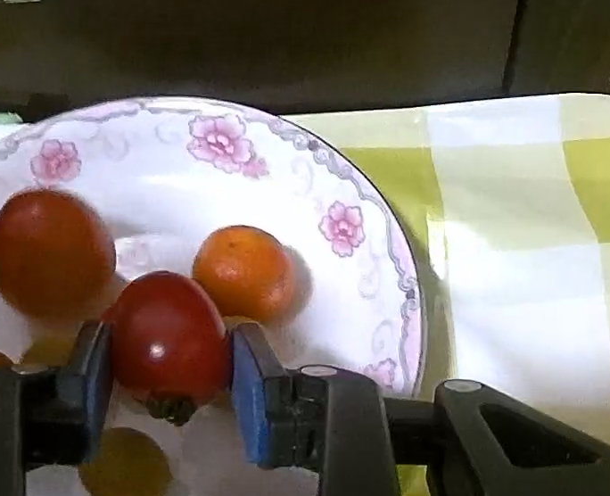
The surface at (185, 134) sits 24.3 cm from the camera.
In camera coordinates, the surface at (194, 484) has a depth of 17.9 cm.
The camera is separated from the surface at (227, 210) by 24.0 cm.
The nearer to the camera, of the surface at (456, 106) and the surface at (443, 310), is the surface at (443, 310).
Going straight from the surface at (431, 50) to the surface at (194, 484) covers 18.1 cm.
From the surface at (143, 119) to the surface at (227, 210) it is 4.8 cm.
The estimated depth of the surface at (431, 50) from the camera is 25.2 cm.
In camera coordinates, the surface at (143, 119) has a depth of 24.2 cm.
